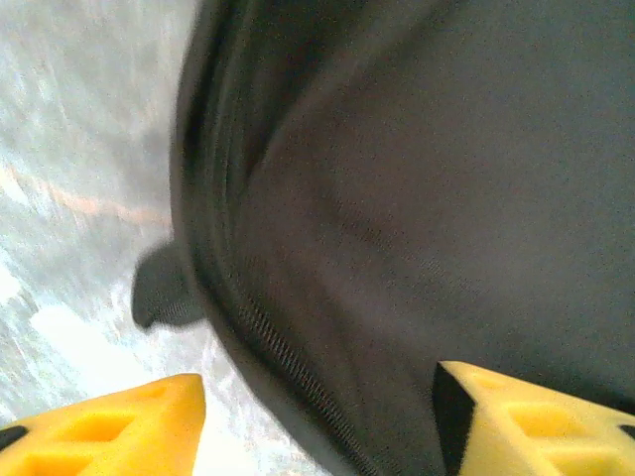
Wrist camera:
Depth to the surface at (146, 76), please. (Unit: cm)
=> ~16.5cm.
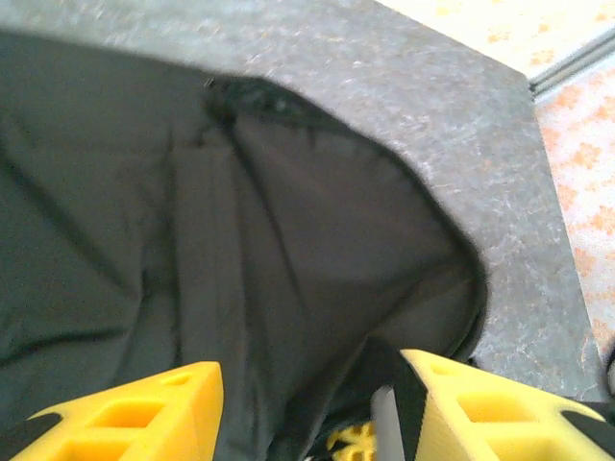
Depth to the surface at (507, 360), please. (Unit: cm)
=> ~53.1cm.
